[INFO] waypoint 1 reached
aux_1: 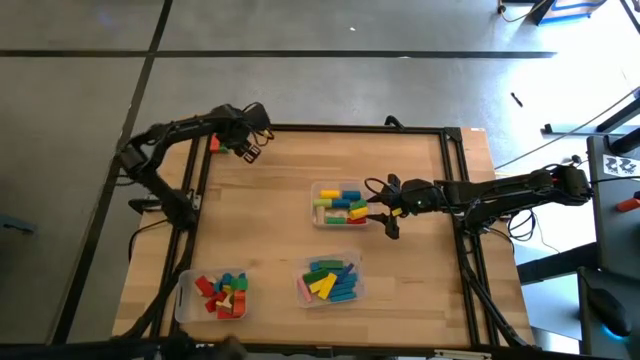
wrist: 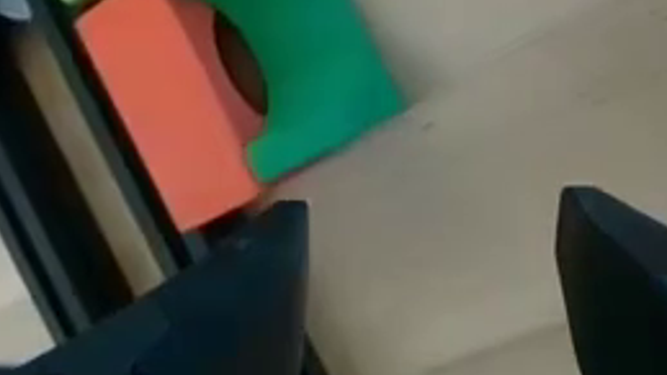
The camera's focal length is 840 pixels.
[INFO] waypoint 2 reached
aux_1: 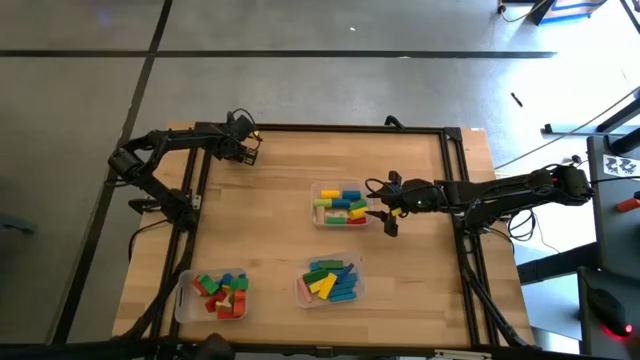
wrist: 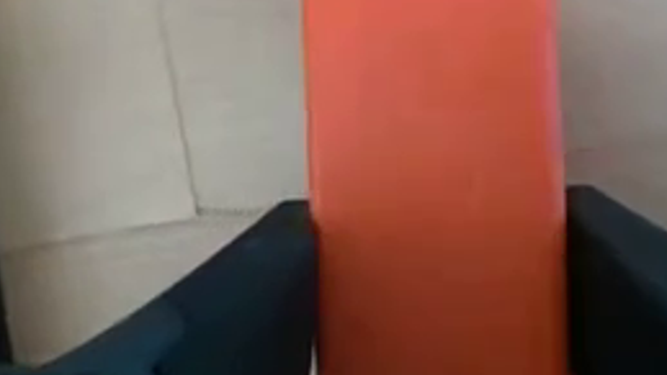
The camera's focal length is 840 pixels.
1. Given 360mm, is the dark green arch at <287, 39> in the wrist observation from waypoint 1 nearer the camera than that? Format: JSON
{"estimate": true}
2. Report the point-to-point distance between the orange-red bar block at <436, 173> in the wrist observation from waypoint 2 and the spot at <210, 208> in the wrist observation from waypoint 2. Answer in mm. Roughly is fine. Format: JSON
{"estimate_mm": 60}
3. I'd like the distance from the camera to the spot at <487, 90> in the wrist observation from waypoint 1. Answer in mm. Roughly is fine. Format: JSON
{"estimate_mm": 204}
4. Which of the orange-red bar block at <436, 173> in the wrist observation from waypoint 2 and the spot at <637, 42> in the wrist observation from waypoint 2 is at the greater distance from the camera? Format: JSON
{"estimate": "spot at <637, 42> in the wrist observation from waypoint 2"}
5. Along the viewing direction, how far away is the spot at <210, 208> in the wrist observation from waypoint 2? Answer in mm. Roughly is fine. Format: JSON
{"estimate_mm": 145}
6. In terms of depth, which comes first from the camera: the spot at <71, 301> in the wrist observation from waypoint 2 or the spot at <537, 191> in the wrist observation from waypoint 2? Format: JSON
{"estimate": "spot at <537, 191> in the wrist observation from waypoint 2"}
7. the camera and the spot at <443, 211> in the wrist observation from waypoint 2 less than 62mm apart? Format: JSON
{"estimate": false}
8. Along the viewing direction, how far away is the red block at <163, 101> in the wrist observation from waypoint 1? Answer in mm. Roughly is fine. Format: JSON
{"estimate_mm": 212}
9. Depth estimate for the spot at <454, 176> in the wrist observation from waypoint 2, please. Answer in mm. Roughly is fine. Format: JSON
{"estimate_mm": 95}
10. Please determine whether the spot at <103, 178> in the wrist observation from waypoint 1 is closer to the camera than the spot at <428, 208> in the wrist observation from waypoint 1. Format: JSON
{"estimate": false}
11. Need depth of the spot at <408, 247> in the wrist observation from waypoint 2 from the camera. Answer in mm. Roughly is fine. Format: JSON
{"estimate_mm": 96}
